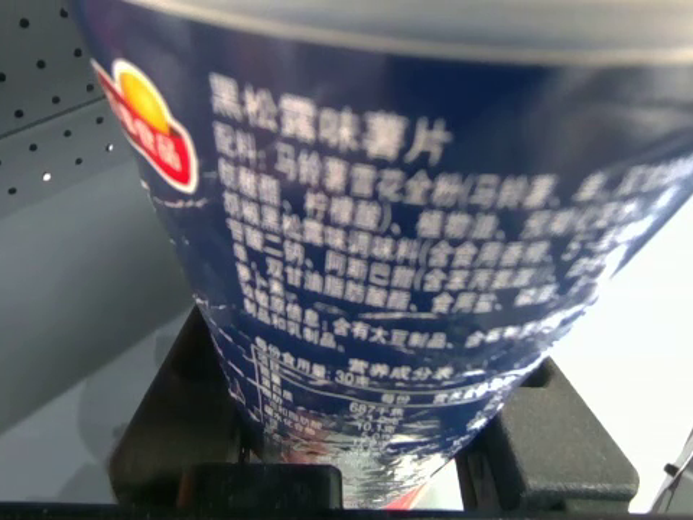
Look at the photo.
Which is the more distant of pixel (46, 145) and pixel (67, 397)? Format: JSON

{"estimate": "pixel (46, 145)"}

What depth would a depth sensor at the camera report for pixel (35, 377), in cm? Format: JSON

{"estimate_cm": 23.8}

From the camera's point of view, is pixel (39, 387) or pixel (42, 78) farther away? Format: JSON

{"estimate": "pixel (42, 78)"}

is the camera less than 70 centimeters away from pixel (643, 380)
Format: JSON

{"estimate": true}

